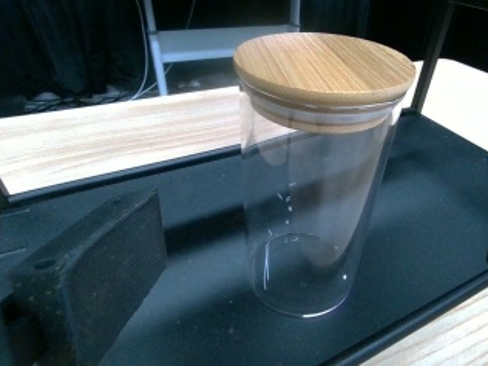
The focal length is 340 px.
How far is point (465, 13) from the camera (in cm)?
123.0
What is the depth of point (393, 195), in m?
0.27
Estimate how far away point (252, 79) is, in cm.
11.0
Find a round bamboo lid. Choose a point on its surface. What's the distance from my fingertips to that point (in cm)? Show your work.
Where the fingertips would meet: pixel (322, 200), depth: about 11.2 cm
Round bamboo lid: pixel (326, 70), depth: about 11.6 cm
Forward = object depth - fingertip depth = 11.6 - 11.2 = 0.4 cm
Right of the fingertips: about 0.2 cm
Down from the fingertips: about -4.5 cm
Straight-line distance = sqrt(forward^2 + right^2 + down^2) = sqrt(0.4^2 + 0.2^2 + (-4.5)^2) = 4.5 cm
